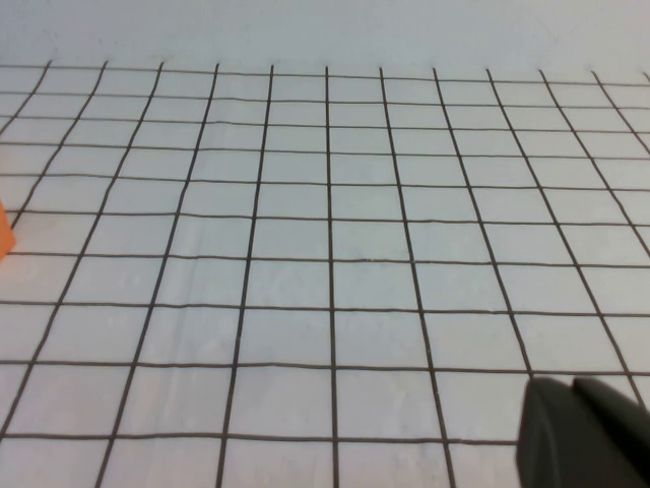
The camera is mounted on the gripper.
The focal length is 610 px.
Prompt: How far does the camera sit from the spot at column 81, row 270? Roughly is fine.
Response: Around 35cm

Prompt: distance the spot at column 169, row 296 and the spot at column 248, row 367
Roughly is fine.
Response: Around 7cm

Prompt: Can you tell how far the spot at column 412, row 403 is from the camera? Roughly is fine.
Response: Around 29cm

Prompt: how far away is the spot at column 398, row 355 from the camera in this shot
Roughly is fine.
Response: Around 31cm

Prompt: As seen in the photo, which lies farther from the camera: the spot at column 248, row 367 or the spot at column 80, row 273?
Response: The spot at column 80, row 273

Prompt: is the camera less than 60cm away from the spot at column 371, row 261
Return a boolean.
Response: True

